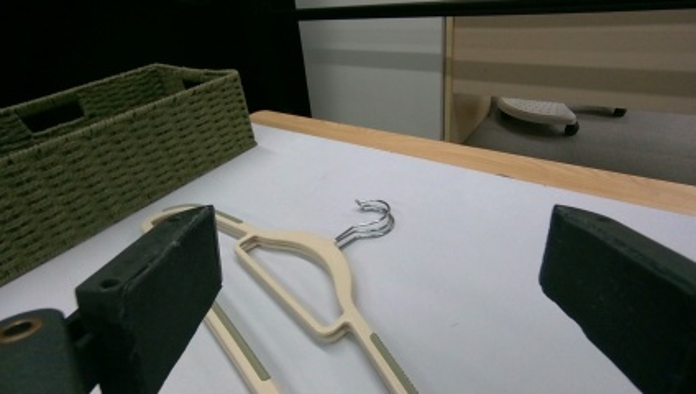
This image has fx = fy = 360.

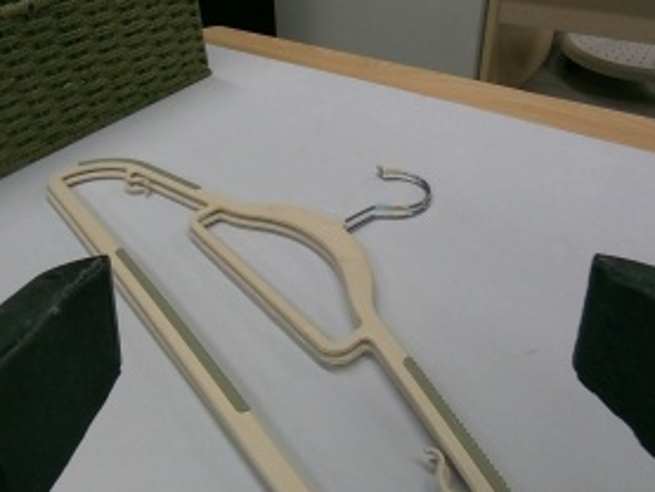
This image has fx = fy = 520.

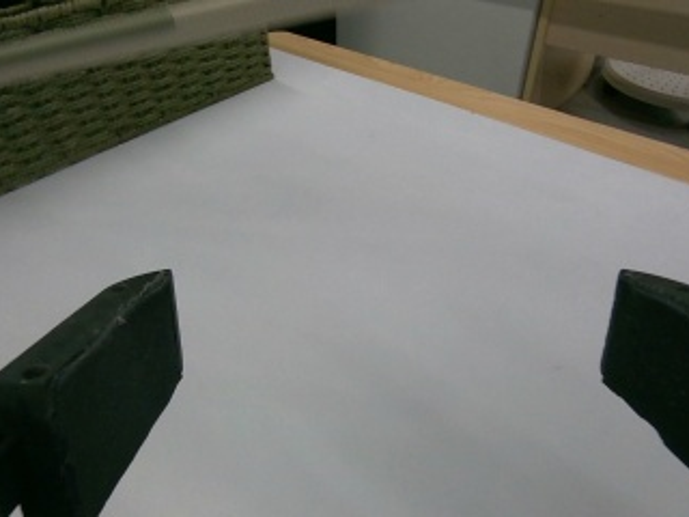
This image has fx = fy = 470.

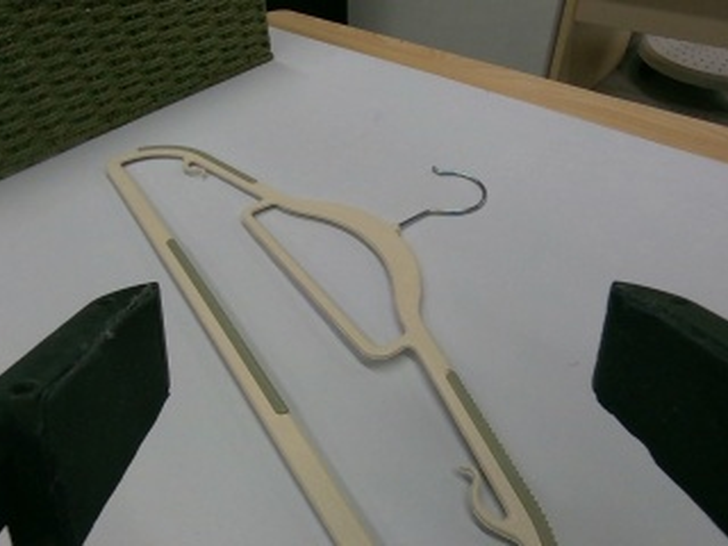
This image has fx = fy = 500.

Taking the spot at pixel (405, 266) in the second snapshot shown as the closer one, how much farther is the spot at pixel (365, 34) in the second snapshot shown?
The spot at pixel (365, 34) in the second snapshot shown sits 136.2 cm further back.
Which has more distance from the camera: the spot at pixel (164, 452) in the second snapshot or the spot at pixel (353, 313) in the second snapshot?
Looks like the spot at pixel (353, 313) in the second snapshot.
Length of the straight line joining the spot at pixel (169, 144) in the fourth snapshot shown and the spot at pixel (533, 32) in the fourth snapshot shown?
Estimated: 131.0 cm.
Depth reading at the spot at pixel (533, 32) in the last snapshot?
I'd estimate 140.2 cm.
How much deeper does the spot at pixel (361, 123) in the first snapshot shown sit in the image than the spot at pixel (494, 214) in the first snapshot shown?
148.7 cm.
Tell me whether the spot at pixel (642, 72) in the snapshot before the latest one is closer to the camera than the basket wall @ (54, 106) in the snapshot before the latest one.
No.
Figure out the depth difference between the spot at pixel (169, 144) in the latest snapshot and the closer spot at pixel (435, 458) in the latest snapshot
About 19.4 cm further away.
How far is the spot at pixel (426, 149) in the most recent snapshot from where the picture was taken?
38.2 cm or so.
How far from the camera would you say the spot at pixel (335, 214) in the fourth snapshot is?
32.1 cm or so.
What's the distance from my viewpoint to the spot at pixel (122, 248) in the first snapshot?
The spot at pixel (122, 248) in the first snapshot sits about 39.8 cm away.
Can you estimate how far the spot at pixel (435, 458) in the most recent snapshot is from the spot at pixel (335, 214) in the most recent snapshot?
Estimated: 16.7 cm.
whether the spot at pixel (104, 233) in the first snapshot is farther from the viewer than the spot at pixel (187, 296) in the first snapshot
Yes.
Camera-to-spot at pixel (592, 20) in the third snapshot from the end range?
Roughly 129.9 cm from the viewpoint.
